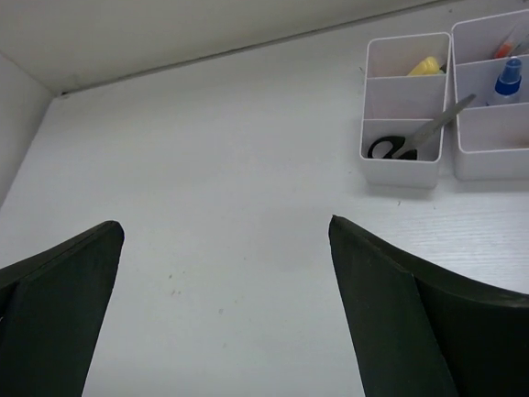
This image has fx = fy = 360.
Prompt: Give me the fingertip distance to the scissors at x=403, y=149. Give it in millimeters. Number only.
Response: 396

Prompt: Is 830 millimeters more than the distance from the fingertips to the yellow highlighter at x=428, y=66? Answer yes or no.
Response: yes

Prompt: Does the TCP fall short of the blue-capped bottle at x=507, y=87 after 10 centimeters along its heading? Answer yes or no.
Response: yes

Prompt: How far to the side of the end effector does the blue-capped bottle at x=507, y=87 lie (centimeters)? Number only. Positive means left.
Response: -30.8

